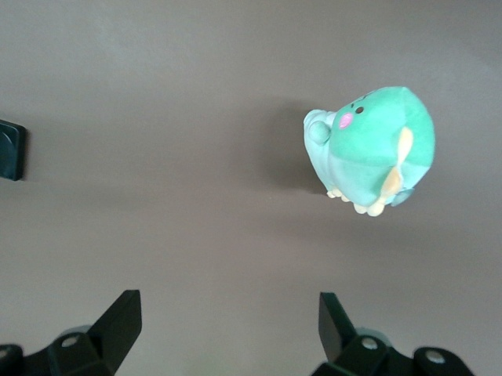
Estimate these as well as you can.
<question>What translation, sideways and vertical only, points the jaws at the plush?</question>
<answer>It needs 0.125 meters right and 0.083 meters up.</answer>
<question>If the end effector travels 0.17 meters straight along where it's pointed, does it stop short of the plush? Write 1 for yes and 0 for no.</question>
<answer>0</answer>
